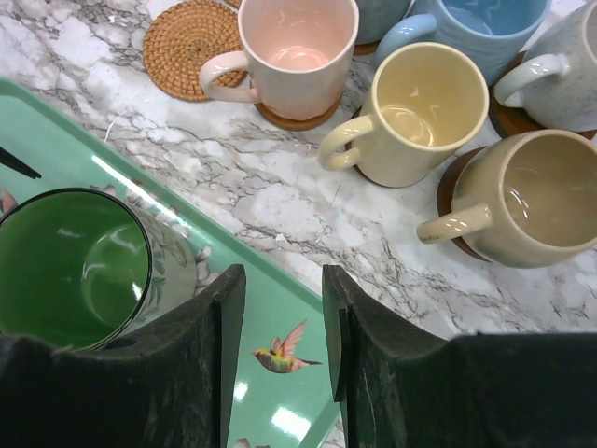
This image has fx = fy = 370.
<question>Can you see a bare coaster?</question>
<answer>yes</answer>
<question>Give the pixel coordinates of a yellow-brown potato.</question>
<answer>not found</answer>
